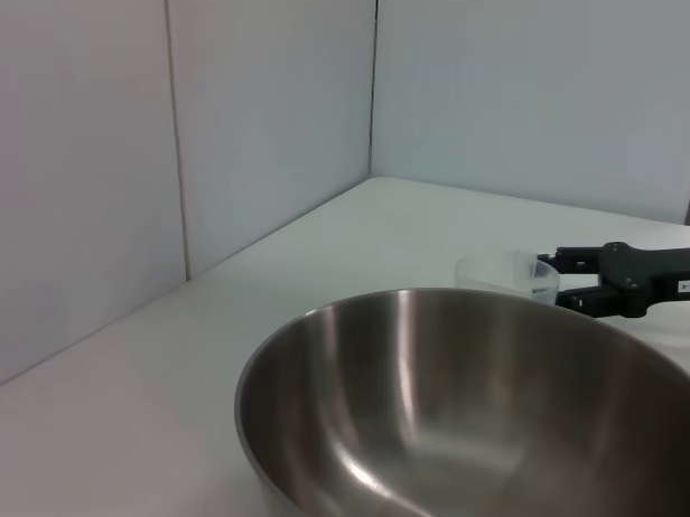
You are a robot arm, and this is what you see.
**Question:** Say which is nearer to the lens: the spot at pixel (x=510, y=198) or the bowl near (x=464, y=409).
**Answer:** The bowl near (x=464, y=409).

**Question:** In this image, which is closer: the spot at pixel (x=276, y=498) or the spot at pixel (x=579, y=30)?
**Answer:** The spot at pixel (x=276, y=498).

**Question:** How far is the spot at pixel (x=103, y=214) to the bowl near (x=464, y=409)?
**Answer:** 30.6 cm.

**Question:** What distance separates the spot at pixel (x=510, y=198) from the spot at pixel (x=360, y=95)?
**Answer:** 23.5 cm.

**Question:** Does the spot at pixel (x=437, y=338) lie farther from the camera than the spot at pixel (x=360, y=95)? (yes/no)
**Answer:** No.

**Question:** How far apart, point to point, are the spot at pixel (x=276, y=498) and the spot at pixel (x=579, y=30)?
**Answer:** 70.3 cm.

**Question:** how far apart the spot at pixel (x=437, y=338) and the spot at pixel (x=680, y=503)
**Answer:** 15.5 cm.

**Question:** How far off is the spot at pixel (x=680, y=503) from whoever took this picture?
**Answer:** 31.9 cm.

